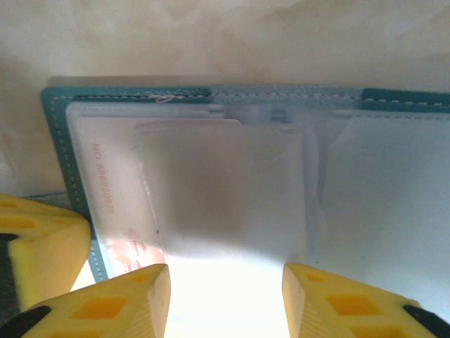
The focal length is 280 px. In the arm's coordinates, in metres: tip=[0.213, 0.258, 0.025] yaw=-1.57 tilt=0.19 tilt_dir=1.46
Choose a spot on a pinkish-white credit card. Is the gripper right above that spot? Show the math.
Pinkish-white credit card: pixel (112, 204)
Where the gripper would land: (231, 258)
Error right in the image ~ -0.044 m
Error up in the image ~ 0.018 m
Image right, in the arm's axes = (cos(yaw), sin(yaw)) = (cos(-1.57), sin(-1.57)) = (0.001, -1.000)
Image up, in the arm's axes = (-sin(yaw), cos(yaw)) = (1.000, 0.001)
Move = error right * image right + error up * image up = -0.044 * (0.001, -1.000) + 0.018 * (1.000, 0.001) = (0.018, 0.044) m
Goal = tip + move = (0.213, 0.258) + (0.018, 0.044) = (0.231, 0.302) m
Distance to move = sqrt(0.018**2 + 0.044**2) = 0.048 m
Lined up (within 0.02 m)? 0.048 >= 0.02, so no
